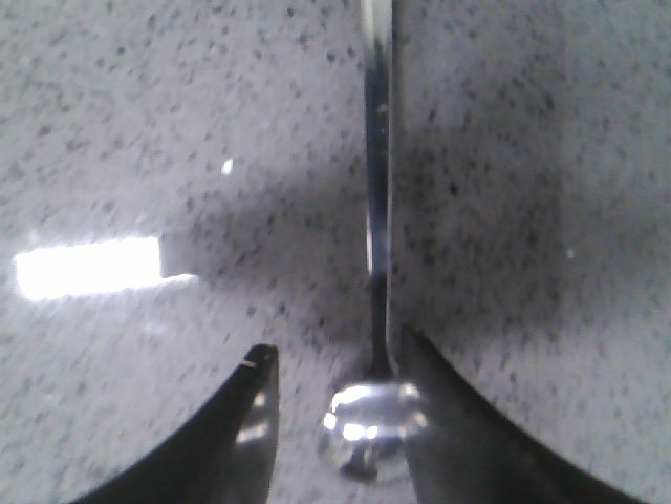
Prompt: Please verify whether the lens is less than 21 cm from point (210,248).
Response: Yep.

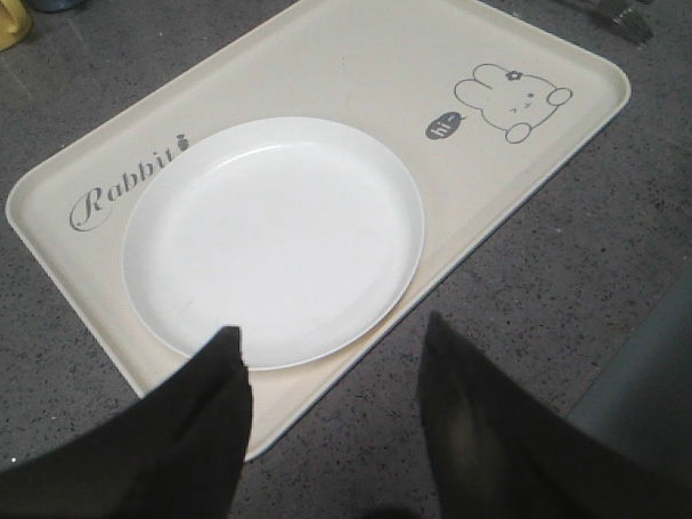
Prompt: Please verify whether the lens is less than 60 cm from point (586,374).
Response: Yep.

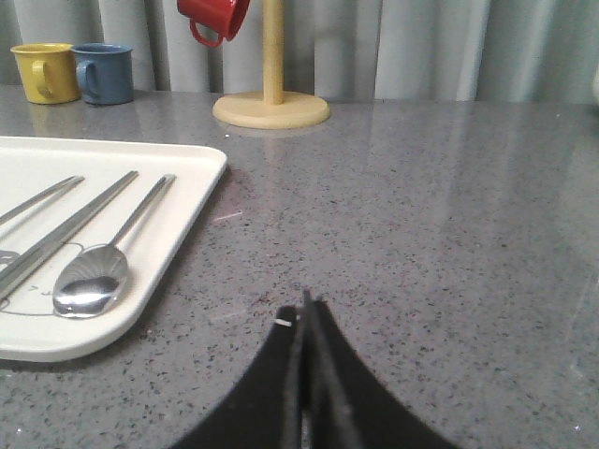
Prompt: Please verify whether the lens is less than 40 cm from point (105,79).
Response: Nope.

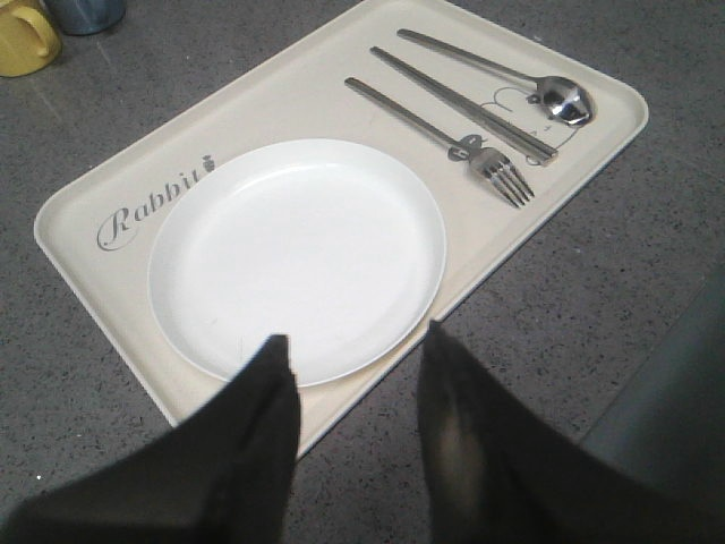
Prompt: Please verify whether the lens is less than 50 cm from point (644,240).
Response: Yep.

